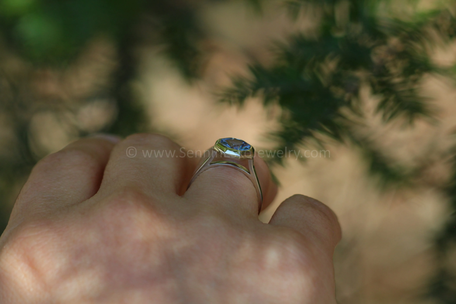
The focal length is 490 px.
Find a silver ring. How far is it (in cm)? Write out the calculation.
Position in the image: (233, 154)
Opposite edges: (208, 150), (261, 187)
Size in the image = √((261 - 208)² + (187 - 150)²) = 65 px
True size ≈ 1.5 cm
Distance from the camera = focal length · true size / size in the image = 490 · 1.5 / 65 = 11.3 cm
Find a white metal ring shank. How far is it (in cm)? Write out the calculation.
Position in the image: (234, 166)
Opposite edges: (203, 162), (259, 183)
Size in the image = √((259 - 203)² + (183 - 162)²) = 60 px
True size ≈ 1.4 cm
Distance from the camera = focal length · true size / size in the image = 490 · 1.4 / 60 = 11.4 cm
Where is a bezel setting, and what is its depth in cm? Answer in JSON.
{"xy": [233, 151], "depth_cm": 11.5}
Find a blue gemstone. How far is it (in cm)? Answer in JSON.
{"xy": [235, 144], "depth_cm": 11.5}
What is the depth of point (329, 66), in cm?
14.3
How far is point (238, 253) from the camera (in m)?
0.100
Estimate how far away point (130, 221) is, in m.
0.100
